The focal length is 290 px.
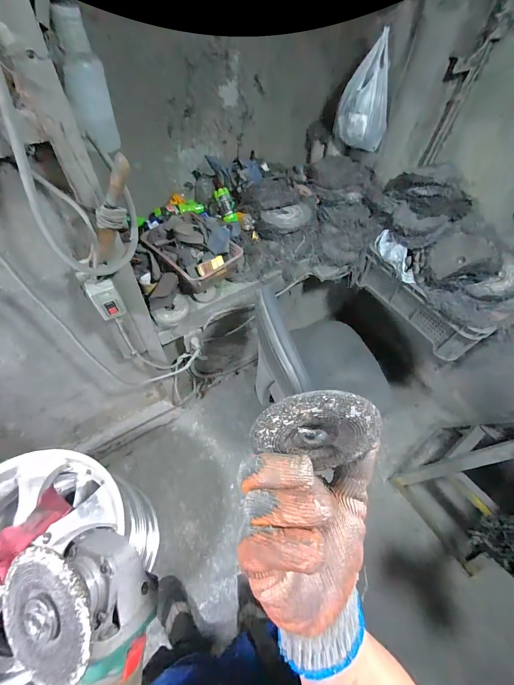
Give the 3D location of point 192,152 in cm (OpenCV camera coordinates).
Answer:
(-23.3, -69.4, 106.5)

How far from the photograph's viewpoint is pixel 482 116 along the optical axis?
875mm

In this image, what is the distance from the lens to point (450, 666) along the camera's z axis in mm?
905

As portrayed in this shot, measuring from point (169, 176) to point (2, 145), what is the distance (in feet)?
2.147

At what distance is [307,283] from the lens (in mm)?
1423

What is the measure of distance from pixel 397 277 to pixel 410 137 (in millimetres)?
466

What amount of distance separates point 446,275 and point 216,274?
736 millimetres

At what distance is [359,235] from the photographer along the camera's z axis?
106.4cm

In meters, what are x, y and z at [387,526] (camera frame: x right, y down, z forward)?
(0.520, 0.731, 1.145)

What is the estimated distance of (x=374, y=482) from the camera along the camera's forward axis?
3.989 ft

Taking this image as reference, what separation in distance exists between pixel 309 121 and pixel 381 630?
6.042 ft

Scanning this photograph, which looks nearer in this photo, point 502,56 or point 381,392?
point 502,56

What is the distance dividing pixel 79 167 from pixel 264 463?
57.3 centimetres

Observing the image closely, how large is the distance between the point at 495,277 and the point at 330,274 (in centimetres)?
51.2

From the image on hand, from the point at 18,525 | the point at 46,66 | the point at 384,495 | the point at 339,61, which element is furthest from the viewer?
the point at 384,495

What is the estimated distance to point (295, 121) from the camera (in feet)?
3.665

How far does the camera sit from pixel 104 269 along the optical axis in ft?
2.214

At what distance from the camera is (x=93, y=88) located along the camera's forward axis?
57.5cm

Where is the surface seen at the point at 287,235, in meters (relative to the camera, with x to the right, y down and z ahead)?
(0.112, -0.381, 1.031)

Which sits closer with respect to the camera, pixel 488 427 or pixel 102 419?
pixel 488 427

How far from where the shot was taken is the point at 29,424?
101.6 centimetres

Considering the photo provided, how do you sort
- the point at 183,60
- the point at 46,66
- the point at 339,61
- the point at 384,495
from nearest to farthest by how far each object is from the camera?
the point at 46,66, the point at 183,60, the point at 339,61, the point at 384,495

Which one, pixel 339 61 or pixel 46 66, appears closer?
pixel 46 66
